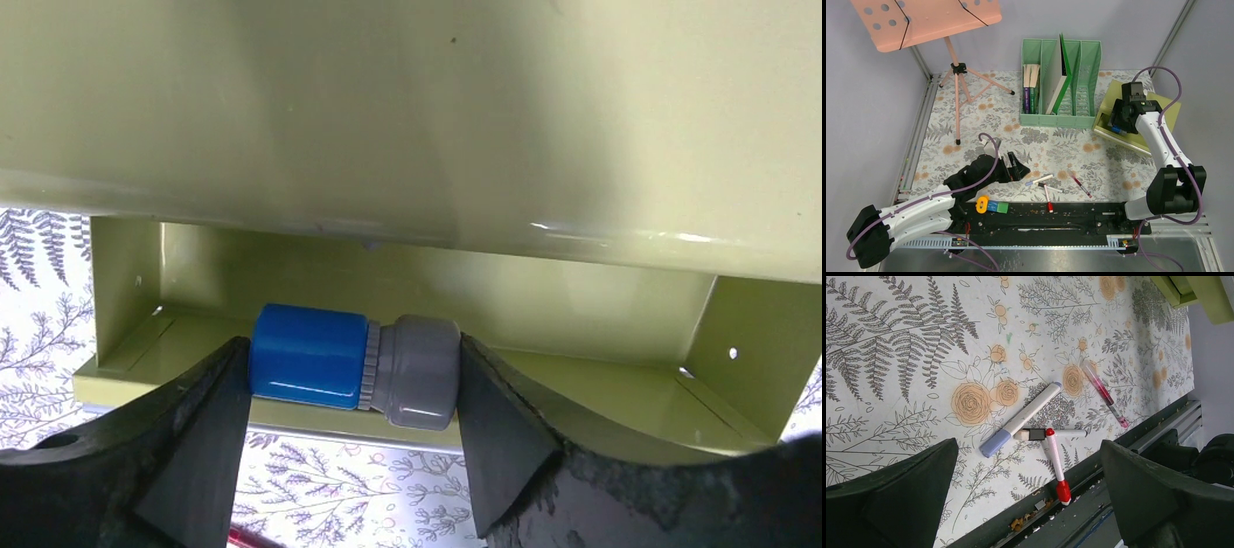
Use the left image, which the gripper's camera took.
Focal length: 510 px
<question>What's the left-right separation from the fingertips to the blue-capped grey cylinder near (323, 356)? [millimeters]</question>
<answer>8 left</answer>
